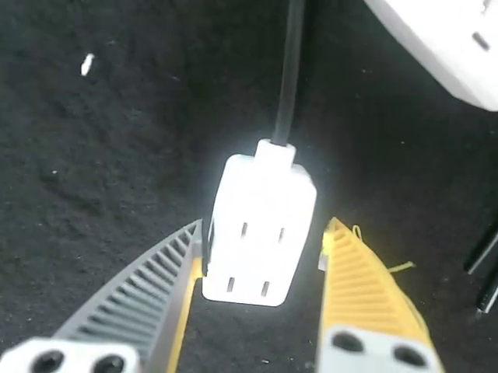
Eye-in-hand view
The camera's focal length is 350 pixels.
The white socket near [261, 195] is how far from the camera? The camera is 10.9cm from the white socket near [261, 195].
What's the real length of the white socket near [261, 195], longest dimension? Somewhere around 5.5cm.
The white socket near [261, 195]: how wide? Around 3.1cm, I'd say.
